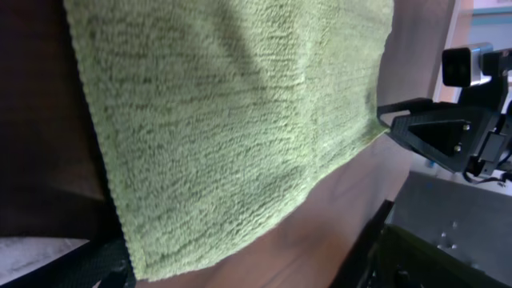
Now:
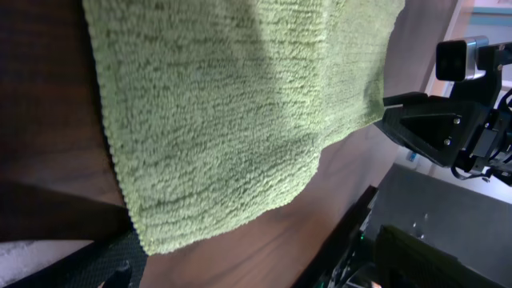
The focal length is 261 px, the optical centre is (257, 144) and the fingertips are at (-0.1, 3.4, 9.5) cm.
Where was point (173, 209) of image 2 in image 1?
[176, 259]
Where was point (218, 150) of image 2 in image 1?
[213, 196]
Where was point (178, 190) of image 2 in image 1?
[181, 239]
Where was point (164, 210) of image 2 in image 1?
[168, 262]
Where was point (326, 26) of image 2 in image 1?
[303, 69]
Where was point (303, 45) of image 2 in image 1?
[283, 88]
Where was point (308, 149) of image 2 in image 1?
[296, 182]
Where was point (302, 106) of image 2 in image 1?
[287, 142]
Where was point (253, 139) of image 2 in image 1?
[244, 180]
